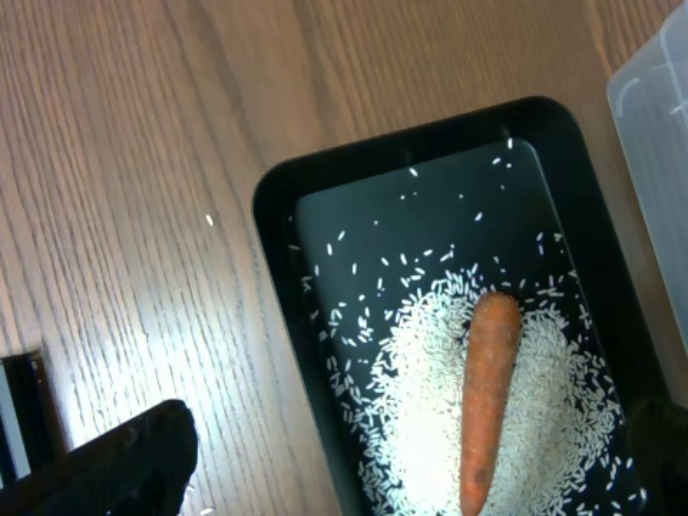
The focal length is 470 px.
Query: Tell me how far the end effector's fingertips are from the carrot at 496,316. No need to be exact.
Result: 7 inches
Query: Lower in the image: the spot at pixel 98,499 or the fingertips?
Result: the spot at pixel 98,499
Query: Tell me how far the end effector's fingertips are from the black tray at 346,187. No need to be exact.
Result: 8 inches
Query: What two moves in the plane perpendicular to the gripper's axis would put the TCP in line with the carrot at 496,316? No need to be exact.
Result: right 2 inches; down 3 inches
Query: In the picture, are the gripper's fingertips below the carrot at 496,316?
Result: yes
